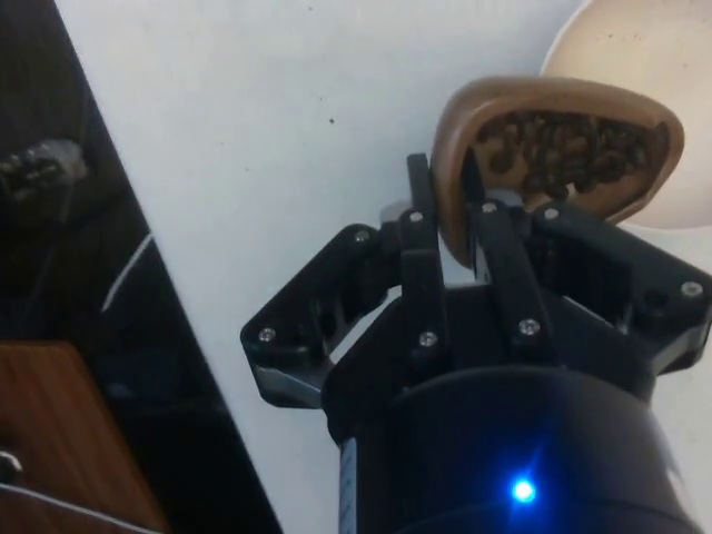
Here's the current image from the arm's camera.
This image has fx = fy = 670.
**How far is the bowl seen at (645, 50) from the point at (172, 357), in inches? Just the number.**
18.2

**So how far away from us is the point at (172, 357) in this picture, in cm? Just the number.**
61.8

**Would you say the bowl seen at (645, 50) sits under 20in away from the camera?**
Yes.

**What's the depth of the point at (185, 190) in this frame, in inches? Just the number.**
18.4

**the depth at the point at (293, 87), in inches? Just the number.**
15.8

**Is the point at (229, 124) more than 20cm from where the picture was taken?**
Yes.

